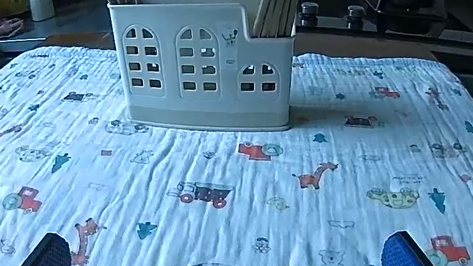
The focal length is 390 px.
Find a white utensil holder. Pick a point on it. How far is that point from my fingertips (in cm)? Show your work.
Where the fingertips would meet: pixel (226, 235), depth: about 12.9 cm
White utensil holder: pixel (203, 63), depth: about 39.0 cm
Ahead = object depth - fingertip depth = 39.0 - 12.9 = 26.1 cm
Right of the fingertips: about -2.1 cm
Down from the fingertips: about -10.3 cm
Straight-line distance = sqrt(ahead^2 + right^2 + down^2) = sqrt(26.1^2 + (-2.1)^2 + (-10.3)^2) = 28.1 cm
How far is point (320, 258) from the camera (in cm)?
27.3
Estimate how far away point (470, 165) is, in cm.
35.8
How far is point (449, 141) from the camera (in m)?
0.40
